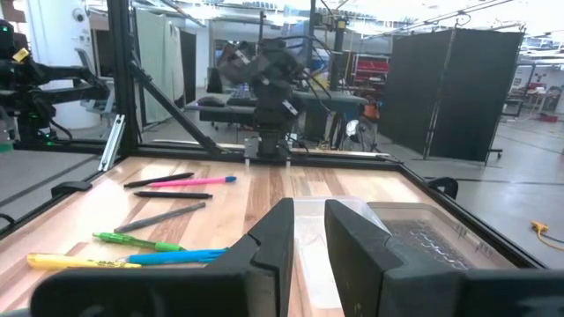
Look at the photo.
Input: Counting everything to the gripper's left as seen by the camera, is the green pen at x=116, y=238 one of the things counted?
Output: yes
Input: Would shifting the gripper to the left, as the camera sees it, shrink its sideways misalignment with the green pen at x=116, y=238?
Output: yes
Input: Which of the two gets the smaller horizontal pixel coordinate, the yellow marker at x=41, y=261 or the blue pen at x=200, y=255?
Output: the yellow marker
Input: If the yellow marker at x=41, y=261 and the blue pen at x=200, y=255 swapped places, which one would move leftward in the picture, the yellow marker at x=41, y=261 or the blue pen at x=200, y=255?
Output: the blue pen
